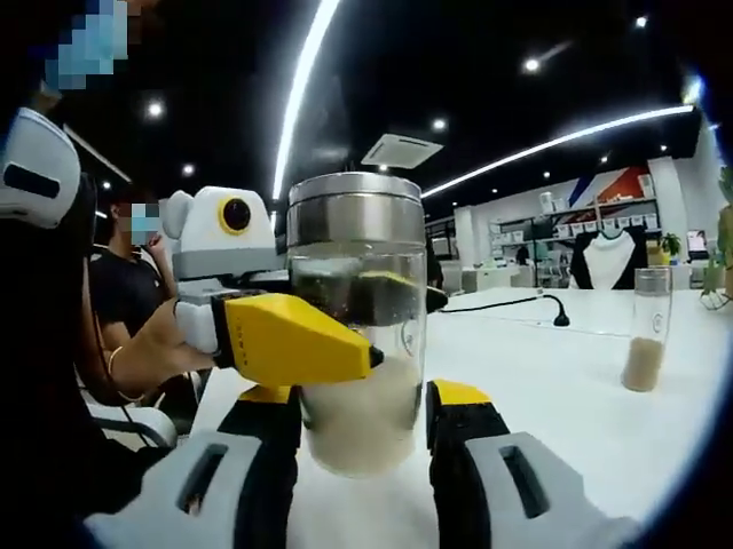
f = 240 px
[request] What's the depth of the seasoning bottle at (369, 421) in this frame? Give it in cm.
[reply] It's roughly 7.9 centimeters from the lens.
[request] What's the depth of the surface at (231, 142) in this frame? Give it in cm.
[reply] It's roughly 270.2 centimeters from the lens.
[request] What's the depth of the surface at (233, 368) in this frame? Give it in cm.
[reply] It's roughly 30.8 centimeters from the lens.
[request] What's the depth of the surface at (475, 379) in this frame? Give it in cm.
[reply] It's roughly 24.7 centimeters from the lens.
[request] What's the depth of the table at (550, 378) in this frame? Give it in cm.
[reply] It's roughly 19.7 centimeters from the lens.
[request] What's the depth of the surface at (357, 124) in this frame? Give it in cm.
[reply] It's roughly 270.1 centimeters from the lens.
